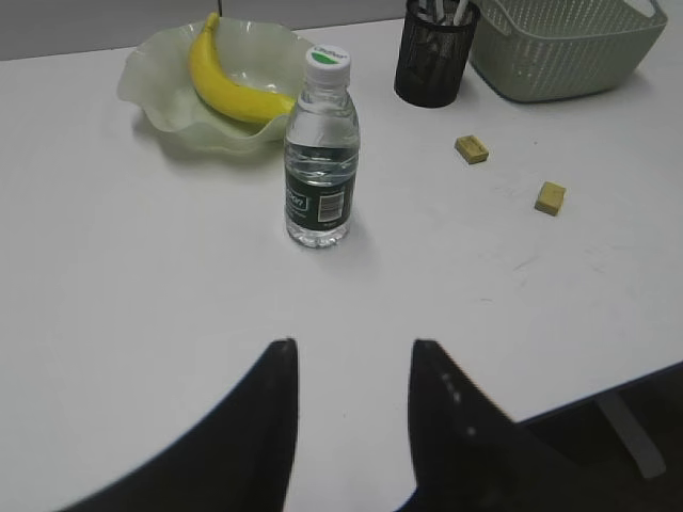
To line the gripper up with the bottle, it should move 2 cm to the left and 1 cm up.
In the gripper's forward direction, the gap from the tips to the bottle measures 28 cm.
